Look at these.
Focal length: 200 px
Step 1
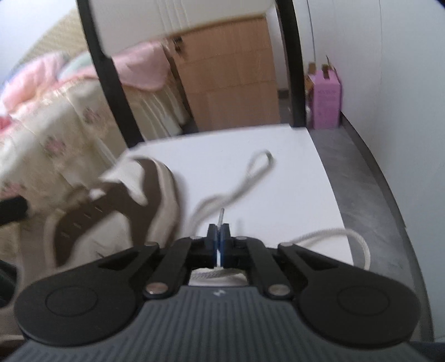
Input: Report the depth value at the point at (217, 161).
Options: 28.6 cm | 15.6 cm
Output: 28.6 cm
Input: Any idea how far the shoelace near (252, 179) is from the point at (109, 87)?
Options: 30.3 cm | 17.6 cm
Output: 30.3 cm
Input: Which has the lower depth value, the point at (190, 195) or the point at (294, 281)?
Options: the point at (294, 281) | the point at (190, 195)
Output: the point at (294, 281)
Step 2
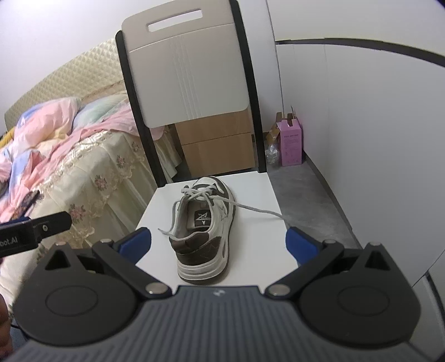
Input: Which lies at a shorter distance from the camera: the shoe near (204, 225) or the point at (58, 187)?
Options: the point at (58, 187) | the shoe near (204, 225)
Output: the shoe near (204, 225)
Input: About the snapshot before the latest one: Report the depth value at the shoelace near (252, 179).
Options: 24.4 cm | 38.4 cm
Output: 24.4 cm
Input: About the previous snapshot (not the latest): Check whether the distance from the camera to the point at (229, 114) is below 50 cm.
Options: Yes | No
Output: No
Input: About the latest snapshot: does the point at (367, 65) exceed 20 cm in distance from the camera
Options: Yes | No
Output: Yes
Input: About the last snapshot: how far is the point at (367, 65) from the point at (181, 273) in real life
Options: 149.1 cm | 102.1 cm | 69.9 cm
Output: 69.9 cm
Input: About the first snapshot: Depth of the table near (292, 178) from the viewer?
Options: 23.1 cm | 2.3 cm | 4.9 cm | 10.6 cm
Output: 23.1 cm
